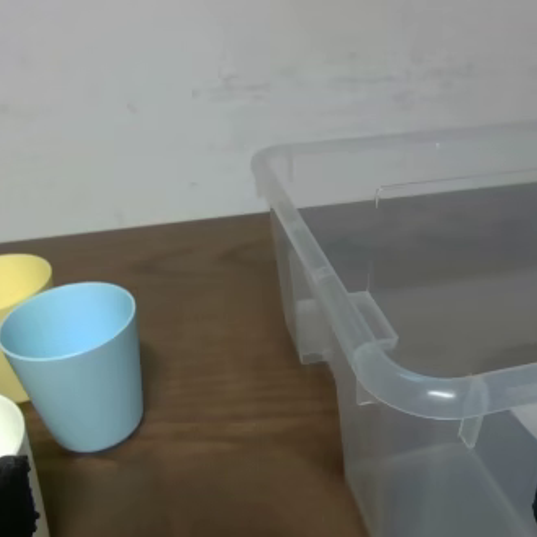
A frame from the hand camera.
Would someone who claims the blue cup lies right of the image centre be mistaken? Format: JSON

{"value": "yes"}

If someone crossed the blue cup over to the gripper's opposite side, would it move right or left as seen by the camera? Format: JSON

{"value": "right"}

Which side of centre would the container located at (528, 319) appear on in a copy of this photo wrongly mirrored left-to-right twice, right or left? Format: JSON

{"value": "right"}

